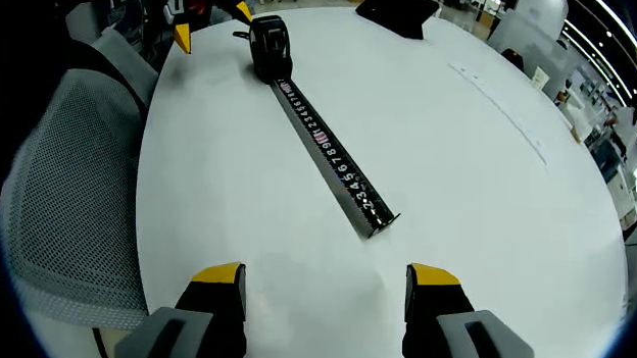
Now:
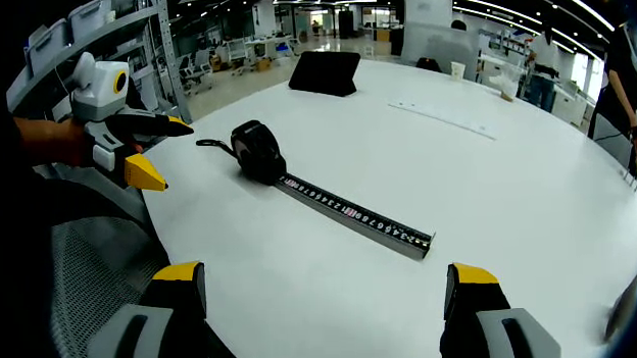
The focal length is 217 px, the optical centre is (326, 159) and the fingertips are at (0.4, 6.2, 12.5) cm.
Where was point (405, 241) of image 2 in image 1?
[358, 203]
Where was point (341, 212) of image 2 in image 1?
[311, 133]
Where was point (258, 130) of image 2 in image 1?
[273, 23]
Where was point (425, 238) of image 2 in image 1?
[385, 214]
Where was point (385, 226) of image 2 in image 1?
[347, 172]
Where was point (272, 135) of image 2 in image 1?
[286, 33]
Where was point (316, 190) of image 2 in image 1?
[304, 102]
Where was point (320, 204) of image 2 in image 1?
[296, 116]
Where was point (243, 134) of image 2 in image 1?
[257, 23]
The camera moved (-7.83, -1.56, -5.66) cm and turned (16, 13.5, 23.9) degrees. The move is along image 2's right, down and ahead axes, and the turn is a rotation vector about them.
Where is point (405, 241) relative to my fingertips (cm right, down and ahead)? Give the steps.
Match in image 1: (358, 203)
Lens distortion: too large to triangulate
Depth by eye ~ 21.7 cm
Right of the camera ~ 8.9 cm
Down from the camera ~ 9.1 cm
Offset = (right, down, depth) - fingertips = (8.9, 9.1, 21.7) - (0.4, 6.2, 12.5) = (8.5, 2.9, 9.2) cm
Between the fingers? no
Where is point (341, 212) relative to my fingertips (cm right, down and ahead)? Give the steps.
Match in image 1: (311, 133)
Lens distortion: small
With the camera's turn undone = (311, 133) rotated by (-16, -13.5, -23.9) degrees = (262, 213)
Shift in x = 262 - 341 = -79 px
Pixels from centre = 262 - 326 = -64 px
Depth = (focal length * move right - pixels from centre * move ahead) / shift = (217 * (-7.83) - (-64) * (-5.66)) / (-79) = (-1699.11 - 362.24) / (-79) = -2061.35 / (-79) = 26.1 cm
Right of the camera ~ 1.9 cm
Down from the camera ~ 6.6 cm
Offset = (right, down, depth) - fingertips = (1.9, 6.6, 26.1) - (0.4, 6.2, 12.5) = (1.5, 0.4, 13.6) cm
Between the fingers? no
